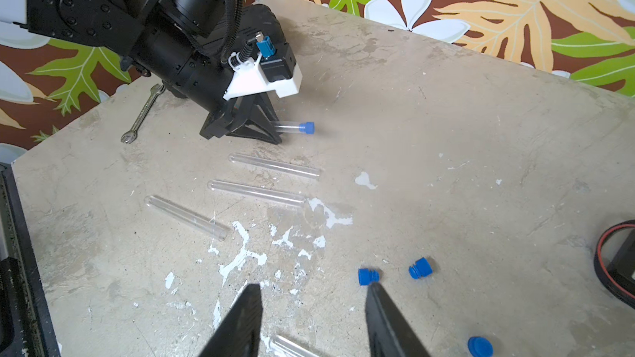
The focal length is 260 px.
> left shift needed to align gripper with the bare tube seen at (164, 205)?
yes
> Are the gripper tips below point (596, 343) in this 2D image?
No.
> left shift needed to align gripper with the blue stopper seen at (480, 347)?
no
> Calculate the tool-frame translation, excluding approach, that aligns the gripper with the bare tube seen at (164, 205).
Aligning the claw with the bare tube seen at (164, 205) in the gripper's own frame takes 221 millimeters left and 149 millimeters down.
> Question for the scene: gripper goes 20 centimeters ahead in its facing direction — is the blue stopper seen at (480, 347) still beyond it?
no
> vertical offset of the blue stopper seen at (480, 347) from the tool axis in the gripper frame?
In the end effector's frame, the vertical correction needed to align with the blue stopper seen at (480, 347) is 156 millimeters down.
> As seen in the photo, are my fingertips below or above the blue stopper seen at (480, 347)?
The fingertips appear above the blue stopper seen at (480, 347) in the photo.
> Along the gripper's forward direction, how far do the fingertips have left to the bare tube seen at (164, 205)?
The bare tube seen at (164, 205) is 243 millimeters ahead.
